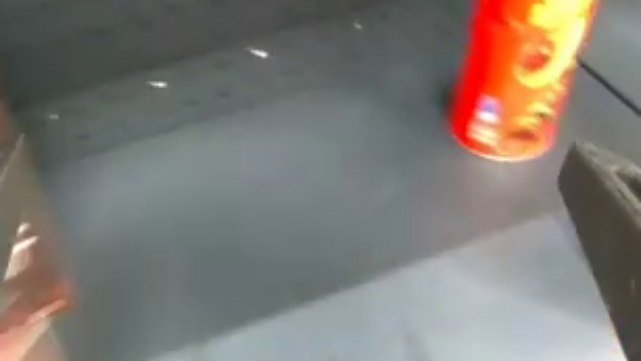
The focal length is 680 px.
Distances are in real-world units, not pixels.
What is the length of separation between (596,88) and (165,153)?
0.31 m

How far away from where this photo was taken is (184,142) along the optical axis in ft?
1.43

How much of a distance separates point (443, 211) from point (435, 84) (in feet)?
0.36

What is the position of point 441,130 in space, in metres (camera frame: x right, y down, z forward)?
(0.076, -0.032, 0.453)

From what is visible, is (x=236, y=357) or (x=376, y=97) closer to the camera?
(x=236, y=357)

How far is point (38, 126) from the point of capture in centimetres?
40.6

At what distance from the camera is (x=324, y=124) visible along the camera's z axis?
1.487 ft

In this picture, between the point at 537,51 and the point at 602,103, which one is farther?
the point at 602,103

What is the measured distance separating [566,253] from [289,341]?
163mm

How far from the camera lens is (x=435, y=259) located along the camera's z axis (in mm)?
387

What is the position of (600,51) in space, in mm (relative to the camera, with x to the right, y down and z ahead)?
(210, -98, 547)

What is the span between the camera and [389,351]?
0.35m

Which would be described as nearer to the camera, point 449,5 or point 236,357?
point 236,357

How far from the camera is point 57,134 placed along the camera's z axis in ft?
1.35

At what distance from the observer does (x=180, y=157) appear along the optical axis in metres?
0.43

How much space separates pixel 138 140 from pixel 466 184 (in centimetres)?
20.6

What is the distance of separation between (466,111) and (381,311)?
0.461 feet

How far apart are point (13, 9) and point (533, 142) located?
0.31 metres

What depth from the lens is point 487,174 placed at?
43.0cm

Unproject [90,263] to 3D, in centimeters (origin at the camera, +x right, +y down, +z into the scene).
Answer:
(-13.0, 4.7, 37.2)

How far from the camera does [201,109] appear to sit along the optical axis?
44.5 centimetres
